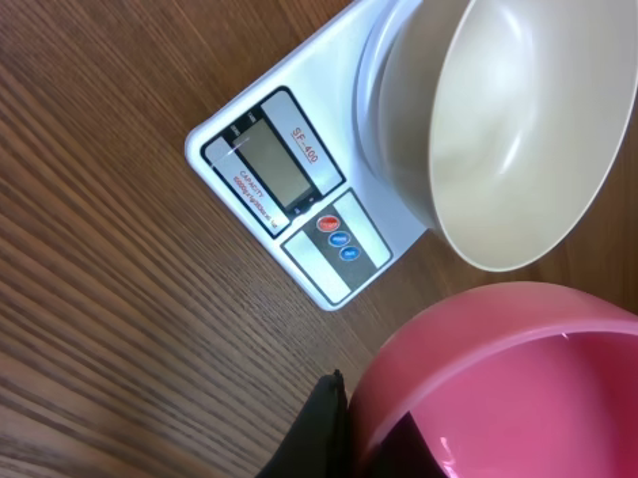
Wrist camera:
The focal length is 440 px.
<question>Tell me whether the jaws would still fall short of the pink scoop once pushed 2 cm along their axis.</question>
<answer>no</answer>
<question>how far are the fingertips from the white scale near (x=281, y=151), in cm?</question>
<answer>17 cm</answer>
<question>Must the jaws be moved left so they line up with the pink scoop?</question>
<answer>no</answer>
